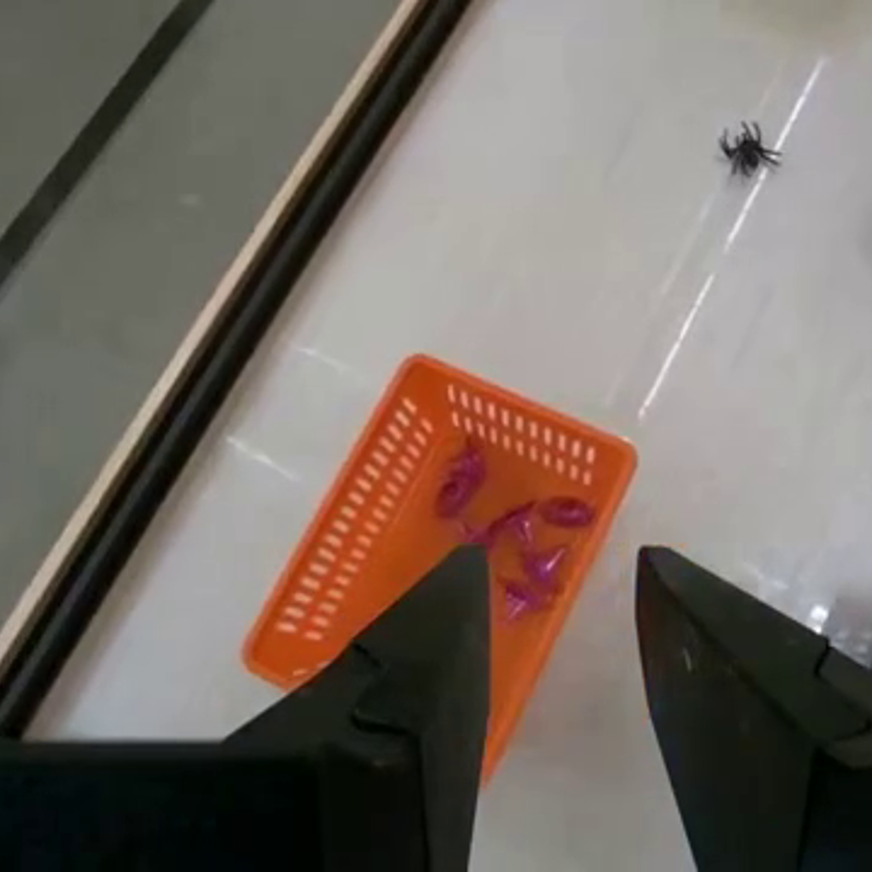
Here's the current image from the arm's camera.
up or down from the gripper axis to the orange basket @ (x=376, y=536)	down
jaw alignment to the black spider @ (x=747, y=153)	right 12.6 centimeters; up 5.9 centimeters
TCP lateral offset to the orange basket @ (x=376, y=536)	left 6.8 centimeters
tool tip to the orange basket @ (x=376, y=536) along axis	24.6 centimeters
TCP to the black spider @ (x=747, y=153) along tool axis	35.8 centimeters
